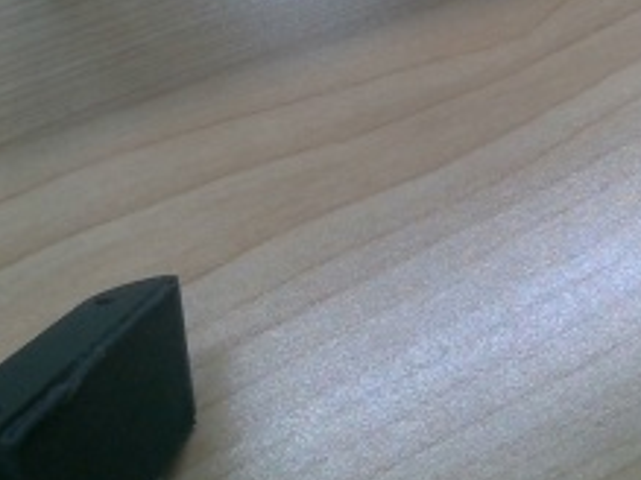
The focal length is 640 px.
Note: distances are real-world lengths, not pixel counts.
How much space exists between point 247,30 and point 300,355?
7.6cm

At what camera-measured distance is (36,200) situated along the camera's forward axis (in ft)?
0.42

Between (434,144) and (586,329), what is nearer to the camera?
(586,329)

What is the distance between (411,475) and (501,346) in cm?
2.5

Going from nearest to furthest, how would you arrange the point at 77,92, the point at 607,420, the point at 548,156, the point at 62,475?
the point at 62,475, the point at 607,420, the point at 548,156, the point at 77,92

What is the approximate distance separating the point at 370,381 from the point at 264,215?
37mm

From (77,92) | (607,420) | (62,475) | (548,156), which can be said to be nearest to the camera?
(62,475)

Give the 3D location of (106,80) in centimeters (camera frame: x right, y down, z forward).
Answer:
(-4.3, -3.3, 14.1)

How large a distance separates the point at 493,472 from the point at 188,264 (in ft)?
0.21

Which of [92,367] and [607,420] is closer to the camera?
[92,367]

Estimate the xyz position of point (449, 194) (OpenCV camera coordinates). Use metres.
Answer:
(0.024, -0.008, 0.117)

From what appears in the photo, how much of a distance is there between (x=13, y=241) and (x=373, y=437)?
7.5 cm

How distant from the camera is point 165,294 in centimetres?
8.5

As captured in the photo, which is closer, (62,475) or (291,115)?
(62,475)

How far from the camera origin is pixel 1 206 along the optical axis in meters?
0.13

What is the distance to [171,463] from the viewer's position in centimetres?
10.0

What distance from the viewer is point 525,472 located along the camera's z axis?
0.09 m

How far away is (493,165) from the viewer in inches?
4.66

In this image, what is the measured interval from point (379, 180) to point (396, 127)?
1.3 centimetres

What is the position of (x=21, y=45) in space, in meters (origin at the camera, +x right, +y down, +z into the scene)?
(-0.063, -0.042, 0.150)

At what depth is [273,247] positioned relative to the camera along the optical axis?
0.382 feet

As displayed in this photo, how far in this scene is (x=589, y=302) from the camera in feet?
0.34

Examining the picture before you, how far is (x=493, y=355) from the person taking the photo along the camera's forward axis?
101mm
